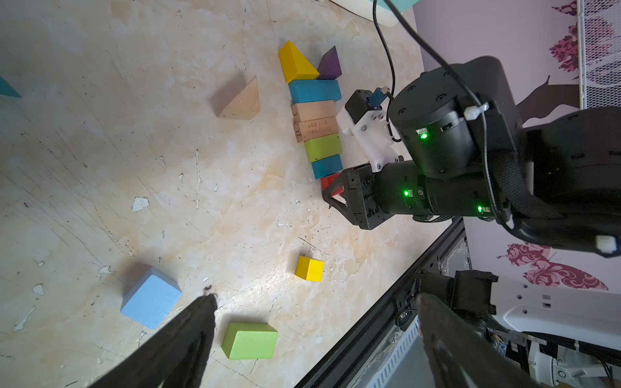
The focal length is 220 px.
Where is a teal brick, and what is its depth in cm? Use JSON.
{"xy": [314, 91], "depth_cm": 31.7}
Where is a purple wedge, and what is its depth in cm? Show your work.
Position in the image: (330, 64)
Edges: (329, 50), (329, 79)
Size in the image = 79 - 50 = 29 px
True size ≈ 4.2 cm
Depth = focal length * true size / size in the image = 220 * 4.2 / 29 = 31.9 cm
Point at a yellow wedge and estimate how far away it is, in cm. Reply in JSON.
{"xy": [296, 64], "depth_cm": 28.3}
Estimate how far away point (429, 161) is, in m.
0.177
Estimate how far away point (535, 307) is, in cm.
30.3
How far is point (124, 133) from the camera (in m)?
0.193
